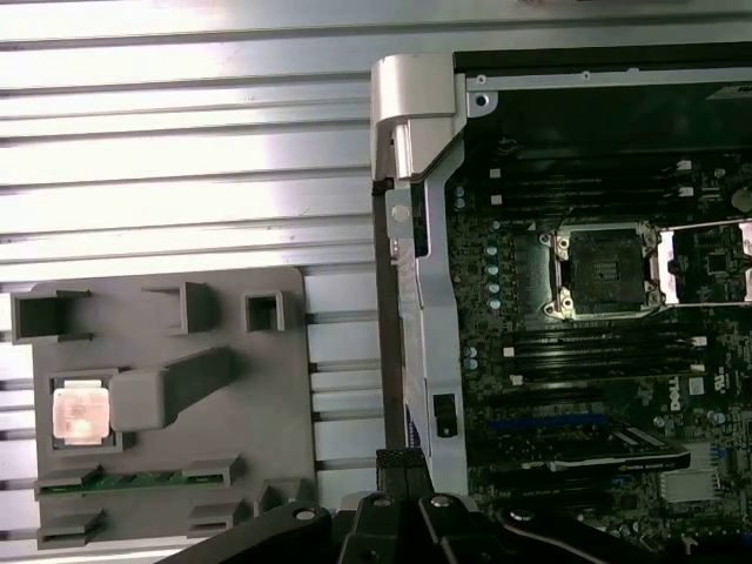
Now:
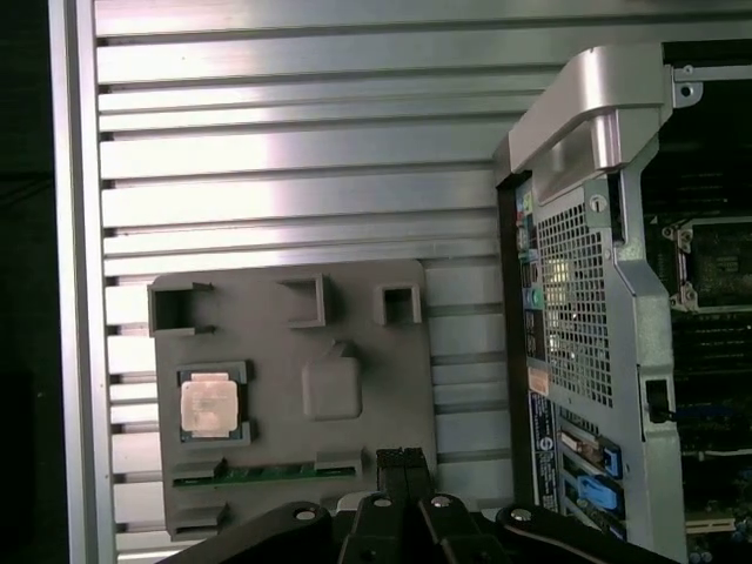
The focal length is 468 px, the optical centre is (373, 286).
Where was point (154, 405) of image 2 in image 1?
[32, 412]
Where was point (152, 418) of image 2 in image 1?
[31, 425]
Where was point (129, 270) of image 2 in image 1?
[10, 277]
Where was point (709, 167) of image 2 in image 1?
[587, 173]
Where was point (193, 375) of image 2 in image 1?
[66, 382]
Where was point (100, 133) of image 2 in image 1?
out of view
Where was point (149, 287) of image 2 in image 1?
[13, 295]
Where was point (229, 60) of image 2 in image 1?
[111, 67]
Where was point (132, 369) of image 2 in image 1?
[15, 376]
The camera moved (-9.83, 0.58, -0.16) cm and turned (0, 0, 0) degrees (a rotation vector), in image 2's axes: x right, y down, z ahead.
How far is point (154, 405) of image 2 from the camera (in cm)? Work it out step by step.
Same point in image 1: (32, 412)
Lens distortion: small
Without the rotation = (32, 412) rotated by (0, 0, 0) degrees = (32, 412)
Shift in x = 32 - 154 = -122 px
Pixels from centre = 32 - 373 = -341 px
Depth = (focal length · move right - pixels from centre · move ahead) / shift = (468 · (-9.83) - (-341) · (-0.16)) / (-122) = (-4600.44 - 54.56) / (-122) = -4655 / (-122) = 38.2 cm
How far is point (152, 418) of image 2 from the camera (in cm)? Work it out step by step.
Same point in image 1: (31, 425)
Lens distortion: small
Without the rotation = (31, 425) rotated by (0, 0, 0) degrees = (31, 425)
Shift in x = 31 - 152 = -121 px
Pixels from centre = 31 - 373 = -342 px
Depth = (focal length · move right - pixels from centre · move ahead) / shift = (468 · (-9.83) - (-342) · (-0.16)) / (-121) = (-4600.44 - 54.72) / (-121) = -4655.16 / (-121) = 38.5 cm
